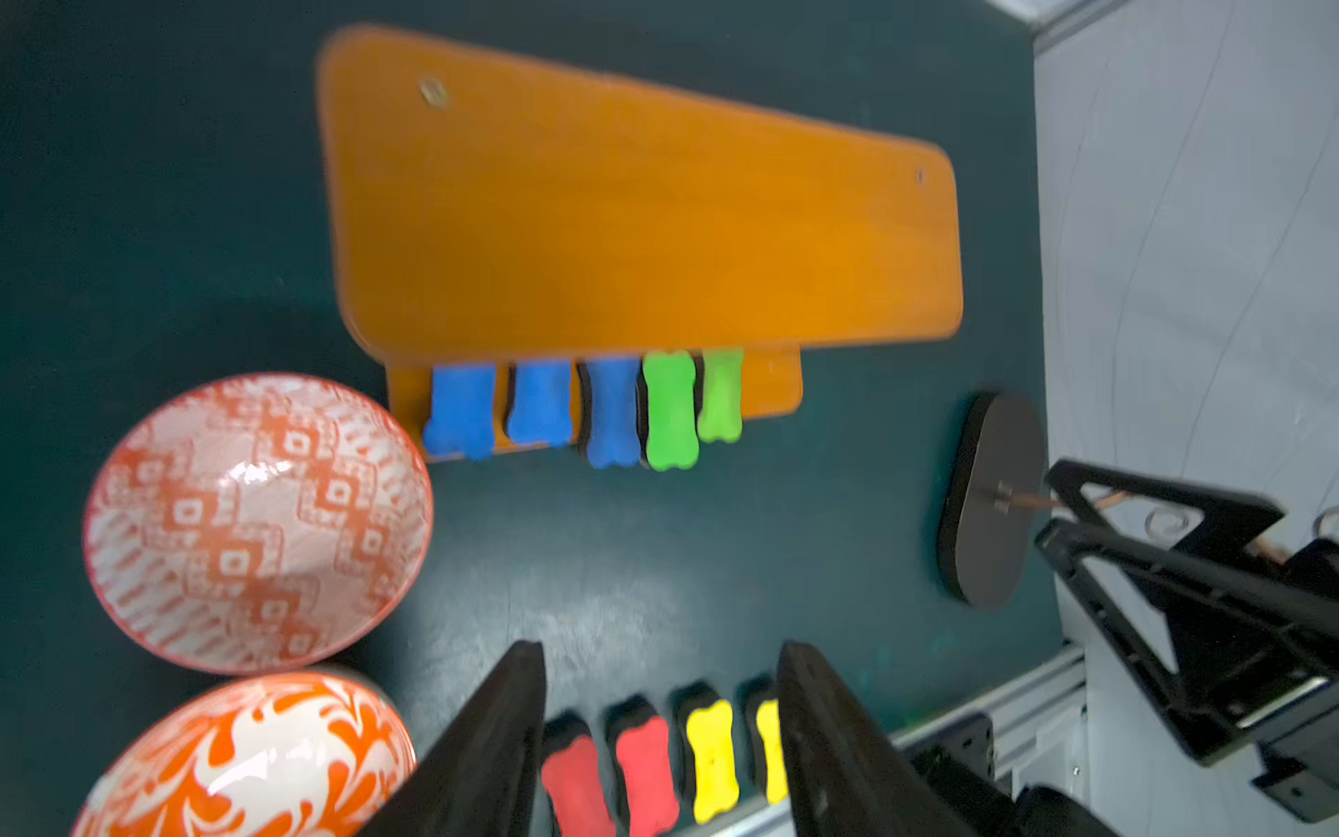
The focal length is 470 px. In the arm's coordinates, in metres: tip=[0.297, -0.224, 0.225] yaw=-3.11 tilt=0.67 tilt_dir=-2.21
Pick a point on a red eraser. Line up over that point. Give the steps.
Red eraser: pixel (569, 774)
Going straight down, the gripper lands at: (510, 507)
Gap right in the image: about 0.034 m
Gap up in the image: about -0.153 m
Image right, in the arm's axes = (cos(yaw), sin(yaw)) = (cos(-3.11), sin(-3.11)) = (-1.000, -0.032)
Image up, in the arm's axes = (-sin(yaw), cos(yaw)) = (0.032, -1.000)
Move = gap right * image right + gap up * image up = 0.034 * (-1.000, -0.032) + (-0.153) * (0.032, -1.000) = (-0.039, 0.152) m
New position = tip + move = (0.297, -0.224) + (-0.039, 0.152) = (0.258, -0.072) m
Length of the move = sqrt((-0.039)^2 + 0.152^2) = 0.157 m
Lined up before moving (within 0.02 m)? 0.157 >= 0.02, so no
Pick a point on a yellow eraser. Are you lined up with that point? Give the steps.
Yellow eraser: pixel (708, 725)
Going straight down, the gripper lands at: (510, 507)
Gap right in the image: about 0.132 m
Gap up in the image: about -0.150 m
Image right, in the arm's axes = (cos(yaw), sin(yaw)) = (cos(-3.11), sin(-3.11)) = (-1.000, -0.032)
Image up, in the arm's axes = (-sin(yaw), cos(yaw)) = (0.032, -1.000)
Move = gap right * image right + gap up * image up = 0.132 * (-1.000, -0.032) + (-0.150) * (0.032, -1.000) = (-0.137, 0.146) m
New position = tip + move = (0.297, -0.224) + (-0.137, 0.146) = (0.160, -0.078) m
Length of the move = sqrt((-0.137)^2 + 0.146^2) = 0.200 m
Lined up (within 0.02 m)? 0.200 >= 0.02, so no
